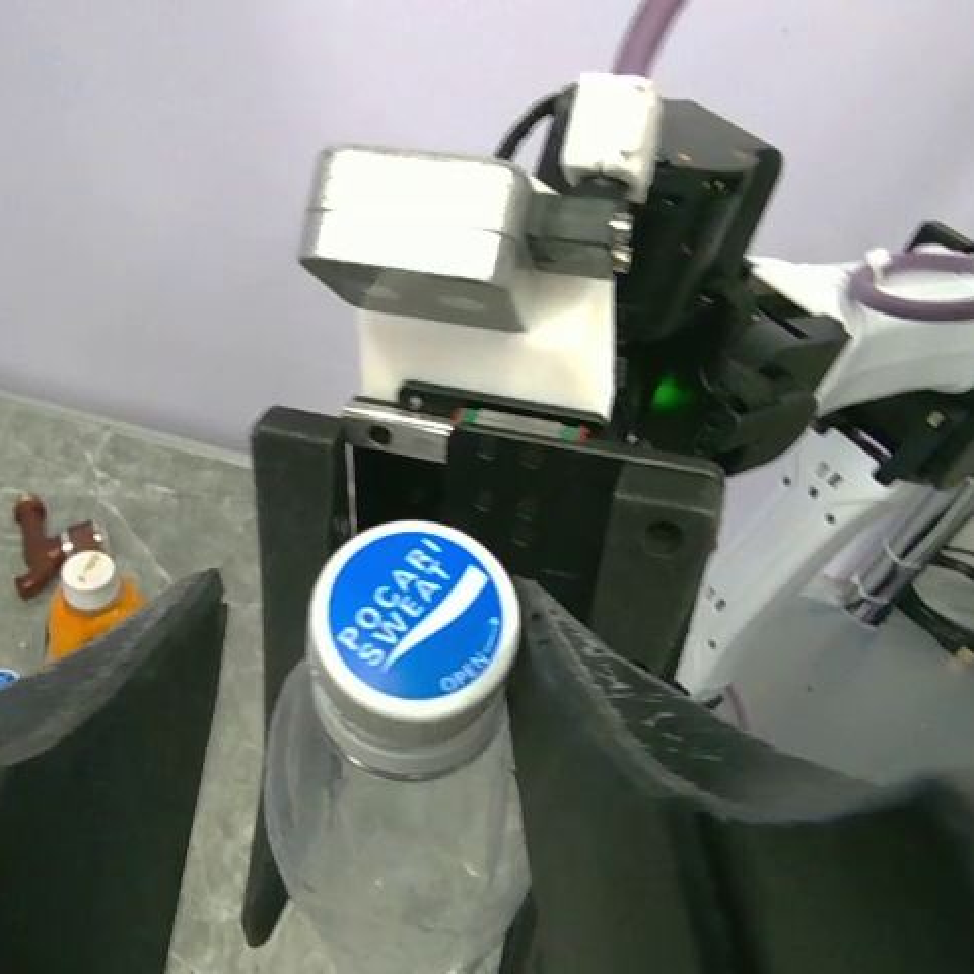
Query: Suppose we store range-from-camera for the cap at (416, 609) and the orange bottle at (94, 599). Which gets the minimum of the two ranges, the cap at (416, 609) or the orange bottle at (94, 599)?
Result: the cap
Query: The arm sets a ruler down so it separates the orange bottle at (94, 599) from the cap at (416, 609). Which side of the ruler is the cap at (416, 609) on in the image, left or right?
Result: right
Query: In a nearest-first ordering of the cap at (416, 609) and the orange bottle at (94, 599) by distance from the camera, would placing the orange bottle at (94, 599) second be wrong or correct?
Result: correct
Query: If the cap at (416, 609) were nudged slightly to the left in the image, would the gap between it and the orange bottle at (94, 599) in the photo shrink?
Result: yes
